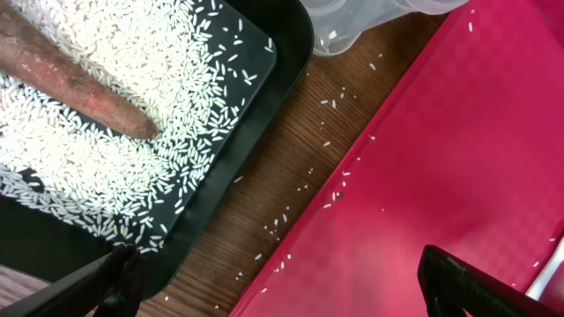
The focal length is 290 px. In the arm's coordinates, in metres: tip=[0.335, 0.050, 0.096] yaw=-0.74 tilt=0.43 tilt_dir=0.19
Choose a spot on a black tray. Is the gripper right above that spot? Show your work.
Black tray: at (48, 247)
Where the gripper would land: (239, 190)
Gap right in the picture ≈ -0.107 m
Gap up in the picture ≈ -0.023 m
Picture right, in the arm's axes = (cos(yaw), sin(yaw)) = (cos(-0.74), sin(-0.74)) = (0.738, -0.674)
Picture up, in the arm's axes = (-sin(yaw), cos(yaw)) = (0.674, 0.738)
Move = gap right × picture right + gap up × picture up = -0.107 × (0.738, -0.674) + (-0.023) × (0.674, 0.738) = (-0.094, 0.055) m
Target = tip + move = (0.335, 0.050) + (-0.094, 0.055) = (0.241, 0.105) m
Length of the move = √((-0.094)² + 0.055²) = 0.109 m
Lined up (within 0.02 m)? 0.109 ≥ 0.02, so no
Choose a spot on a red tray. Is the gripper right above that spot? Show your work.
Red tray: at (453, 162)
Where the gripper would land: (239, 190)
Gap right in the picture ≈ 0.181 m
Gap up in the picture ≈ 0.015 m
Picture right, in the arm's axes = (cos(yaw), sin(yaw)) = (cos(-0.74), sin(-0.74)) = (0.738, -0.674)
Picture up, in the arm's axes = (-sin(yaw), cos(yaw)) = (0.674, 0.738)
Move = gap right × picture right + gap up × picture up = 0.181 × (0.738, -0.674) + 0.015 × (0.674, 0.738) = (0.144, -0.111) m
Target = tip + move = (0.335, 0.050) + (0.144, -0.111) = (0.479, -0.061) m
Length of the move = √(0.144² + (-0.111)²) = 0.182 m
Lined up (within 0.02 m)? 0.182 ≥ 0.02, so no
